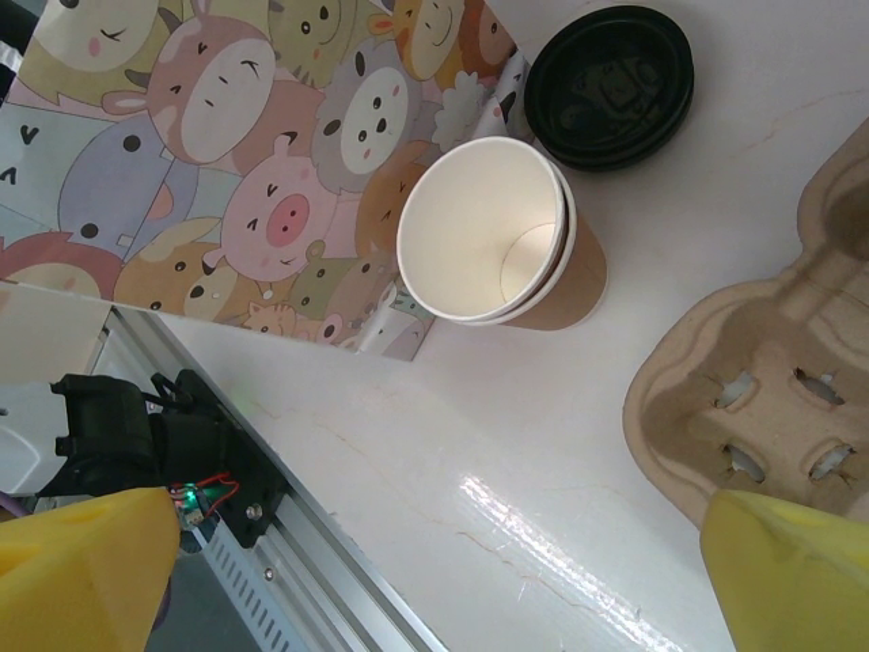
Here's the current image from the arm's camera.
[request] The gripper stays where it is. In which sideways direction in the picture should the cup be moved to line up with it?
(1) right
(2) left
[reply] 2
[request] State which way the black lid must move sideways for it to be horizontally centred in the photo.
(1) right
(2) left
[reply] 2
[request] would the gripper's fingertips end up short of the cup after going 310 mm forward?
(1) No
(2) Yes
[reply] 1
